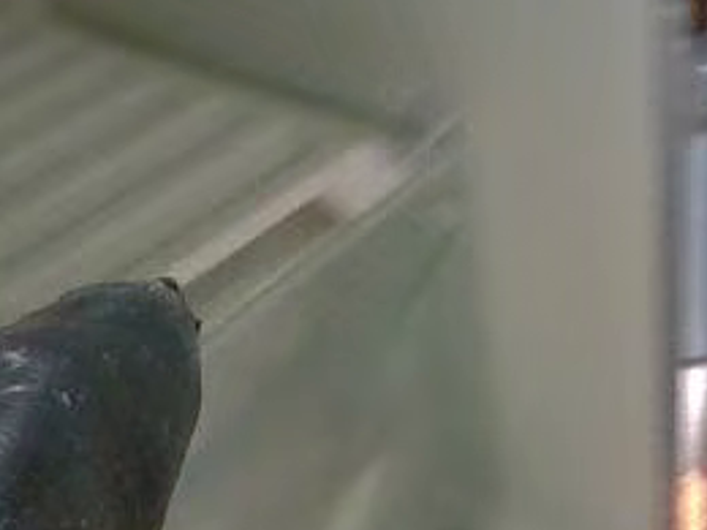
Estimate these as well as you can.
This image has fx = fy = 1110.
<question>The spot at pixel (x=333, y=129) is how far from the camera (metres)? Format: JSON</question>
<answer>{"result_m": 0.410}</answer>
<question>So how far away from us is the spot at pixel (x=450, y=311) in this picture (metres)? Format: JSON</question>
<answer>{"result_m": 0.477}</answer>
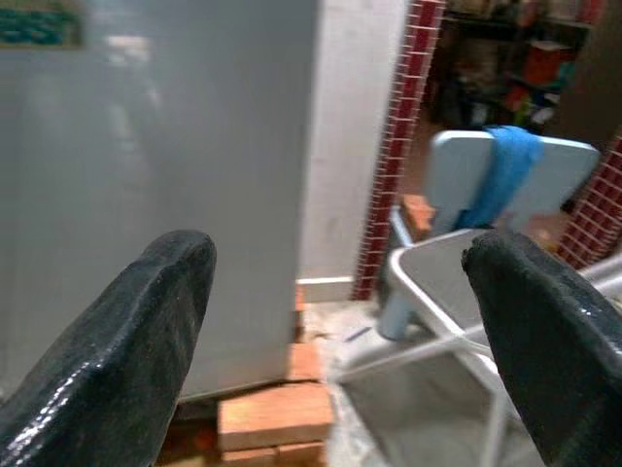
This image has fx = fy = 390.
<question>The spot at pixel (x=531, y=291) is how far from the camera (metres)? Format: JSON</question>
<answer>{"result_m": 0.075}</answer>
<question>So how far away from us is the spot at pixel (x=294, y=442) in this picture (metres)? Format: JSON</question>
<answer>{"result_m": 0.765}</answer>
